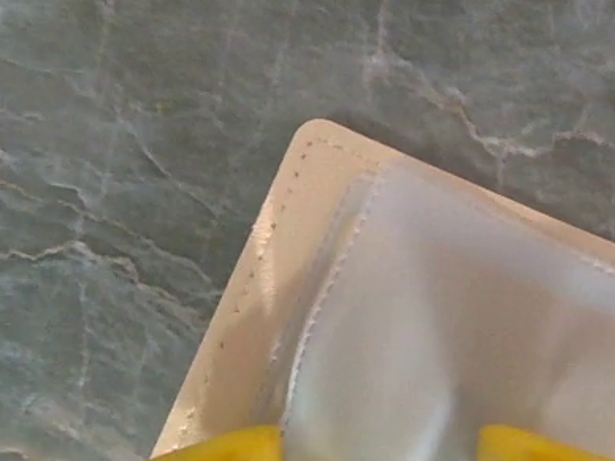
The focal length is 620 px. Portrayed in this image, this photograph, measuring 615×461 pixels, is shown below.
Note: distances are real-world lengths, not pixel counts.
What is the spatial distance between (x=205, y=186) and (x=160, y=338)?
1.07 inches

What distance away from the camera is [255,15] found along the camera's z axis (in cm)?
11.3

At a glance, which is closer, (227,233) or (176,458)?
(176,458)

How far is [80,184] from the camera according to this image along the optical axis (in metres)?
0.12

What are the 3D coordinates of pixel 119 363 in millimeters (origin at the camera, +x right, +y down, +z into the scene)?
(-32, 23, 111)

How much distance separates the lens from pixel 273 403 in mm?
103

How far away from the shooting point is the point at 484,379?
0.10 metres

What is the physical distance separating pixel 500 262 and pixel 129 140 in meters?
0.07

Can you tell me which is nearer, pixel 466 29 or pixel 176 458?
pixel 176 458

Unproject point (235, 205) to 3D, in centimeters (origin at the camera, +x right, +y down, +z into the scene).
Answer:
(-1.2, -0.4, 11.0)

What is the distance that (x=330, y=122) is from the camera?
0.354 feet

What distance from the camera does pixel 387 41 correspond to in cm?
10.8

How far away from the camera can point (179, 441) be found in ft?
0.35

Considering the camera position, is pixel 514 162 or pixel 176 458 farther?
pixel 514 162

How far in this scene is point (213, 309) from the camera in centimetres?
10.9

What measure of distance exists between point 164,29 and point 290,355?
0.207 feet

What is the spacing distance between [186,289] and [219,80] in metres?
0.04

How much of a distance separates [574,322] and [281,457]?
0.169 feet

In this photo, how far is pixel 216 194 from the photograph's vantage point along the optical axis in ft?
0.36

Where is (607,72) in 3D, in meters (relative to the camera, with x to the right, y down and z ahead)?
(0.051, -0.027, 0.100)
